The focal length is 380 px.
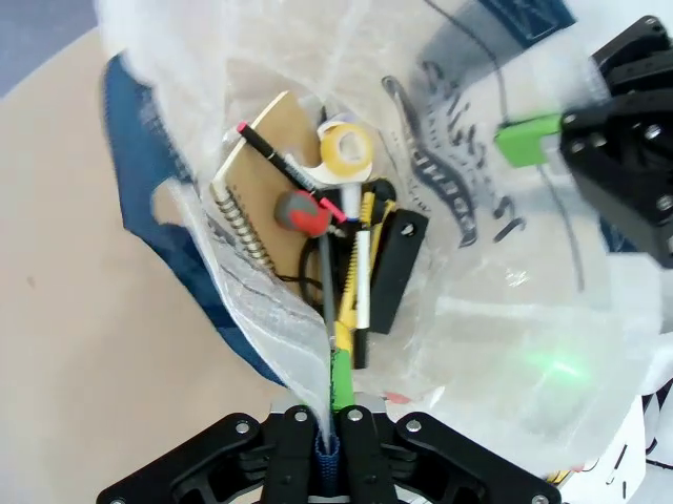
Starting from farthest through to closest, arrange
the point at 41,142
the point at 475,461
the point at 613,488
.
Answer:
the point at 613,488 > the point at 41,142 > the point at 475,461

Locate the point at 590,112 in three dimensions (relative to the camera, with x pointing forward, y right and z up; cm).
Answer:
(11.2, 9.1, 5.9)

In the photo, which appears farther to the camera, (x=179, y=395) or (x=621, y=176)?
(x=179, y=395)

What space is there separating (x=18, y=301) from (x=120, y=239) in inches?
5.80

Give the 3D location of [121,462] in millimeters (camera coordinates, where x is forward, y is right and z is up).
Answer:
(356, -264, -226)

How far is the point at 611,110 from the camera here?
0.335ft

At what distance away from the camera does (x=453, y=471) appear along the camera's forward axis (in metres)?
0.08

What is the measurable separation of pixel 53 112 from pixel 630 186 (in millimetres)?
479

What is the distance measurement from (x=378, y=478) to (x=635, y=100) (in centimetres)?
14.2

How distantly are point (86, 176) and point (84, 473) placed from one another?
34.7 cm

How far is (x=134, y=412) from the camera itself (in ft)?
1.18

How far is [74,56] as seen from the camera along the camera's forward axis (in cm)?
29.6

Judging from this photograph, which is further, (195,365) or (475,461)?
(195,365)

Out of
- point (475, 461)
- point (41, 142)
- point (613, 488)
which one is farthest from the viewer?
point (613, 488)

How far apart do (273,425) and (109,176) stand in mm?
352

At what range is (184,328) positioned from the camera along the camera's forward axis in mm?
376

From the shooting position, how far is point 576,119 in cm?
11.7

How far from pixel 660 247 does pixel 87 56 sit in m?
0.49

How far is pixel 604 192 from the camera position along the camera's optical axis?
0.337ft

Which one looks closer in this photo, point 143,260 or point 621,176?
point 621,176

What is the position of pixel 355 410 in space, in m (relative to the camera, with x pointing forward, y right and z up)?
(0.107, 0.003, -0.041)

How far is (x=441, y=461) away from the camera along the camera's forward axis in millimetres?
88

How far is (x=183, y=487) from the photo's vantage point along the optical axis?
7.6 centimetres
